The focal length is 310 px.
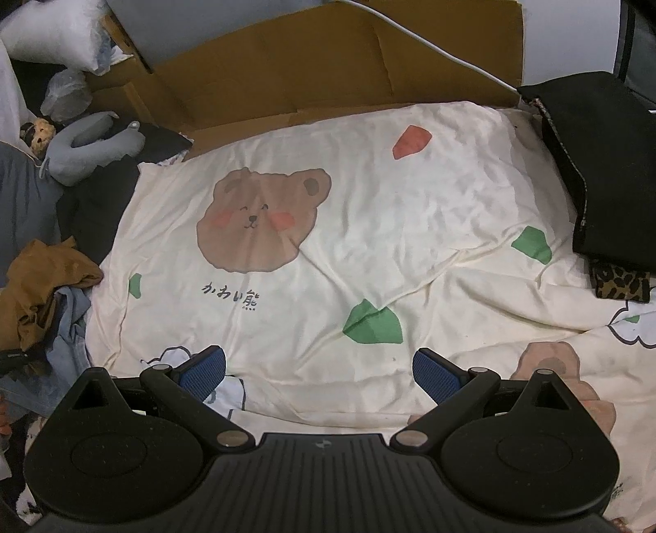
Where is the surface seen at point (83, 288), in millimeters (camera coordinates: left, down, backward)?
(462, 14, -443)

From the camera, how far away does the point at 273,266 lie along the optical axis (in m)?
0.38

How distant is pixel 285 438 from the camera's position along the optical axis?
5.7cm

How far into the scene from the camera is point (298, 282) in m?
0.36

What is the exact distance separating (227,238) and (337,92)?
35.3 centimetres

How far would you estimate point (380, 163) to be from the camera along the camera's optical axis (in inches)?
16.26

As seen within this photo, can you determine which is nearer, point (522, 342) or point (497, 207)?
point (522, 342)

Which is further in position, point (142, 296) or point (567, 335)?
point (142, 296)

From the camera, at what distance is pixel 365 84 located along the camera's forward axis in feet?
1.56

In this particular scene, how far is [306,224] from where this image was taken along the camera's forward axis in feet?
1.31

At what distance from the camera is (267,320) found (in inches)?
13.78

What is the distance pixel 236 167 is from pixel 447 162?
0.35 m

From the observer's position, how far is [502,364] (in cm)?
24.6

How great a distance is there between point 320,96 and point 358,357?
502 mm

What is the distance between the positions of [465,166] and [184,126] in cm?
71.0

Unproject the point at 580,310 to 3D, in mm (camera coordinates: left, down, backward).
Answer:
(-264, 31, -236)

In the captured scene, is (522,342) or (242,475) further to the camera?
(522,342)

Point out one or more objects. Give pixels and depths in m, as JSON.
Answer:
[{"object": "cream bear-print bedsheet", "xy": [410, 213], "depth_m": 0.360}]
